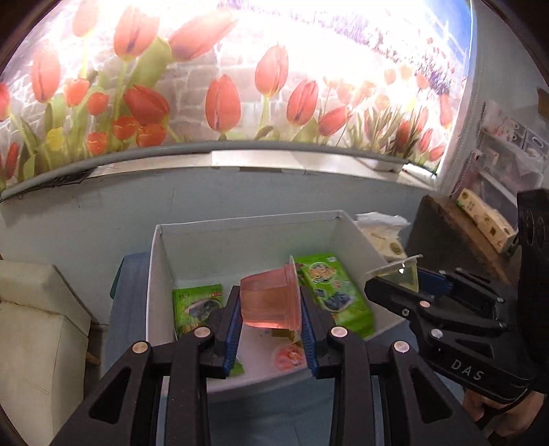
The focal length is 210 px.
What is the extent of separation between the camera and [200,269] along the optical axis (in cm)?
31.7

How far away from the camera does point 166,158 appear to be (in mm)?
386

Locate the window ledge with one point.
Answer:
(275, 160)

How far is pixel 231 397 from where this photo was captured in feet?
0.668

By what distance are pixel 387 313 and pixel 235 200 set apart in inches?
14.01

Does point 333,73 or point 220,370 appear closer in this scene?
point 220,370

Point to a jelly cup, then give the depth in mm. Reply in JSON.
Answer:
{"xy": [269, 300], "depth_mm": 108}

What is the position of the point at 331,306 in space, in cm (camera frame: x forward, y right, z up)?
(27.6, 8.5, -9.7)

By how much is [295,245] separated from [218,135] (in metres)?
0.232

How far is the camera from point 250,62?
252mm

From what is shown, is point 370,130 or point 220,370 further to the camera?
point 370,130

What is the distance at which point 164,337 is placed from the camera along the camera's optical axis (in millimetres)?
185

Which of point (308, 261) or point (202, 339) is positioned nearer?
point (202, 339)

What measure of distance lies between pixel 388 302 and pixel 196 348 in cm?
11.8

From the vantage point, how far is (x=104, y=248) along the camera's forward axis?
0.420 meters

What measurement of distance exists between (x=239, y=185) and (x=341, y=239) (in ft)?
0.742

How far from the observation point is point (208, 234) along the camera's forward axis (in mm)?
280

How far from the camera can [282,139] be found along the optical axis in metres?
0.374

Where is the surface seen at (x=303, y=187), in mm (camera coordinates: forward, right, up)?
(458, 73, 110)
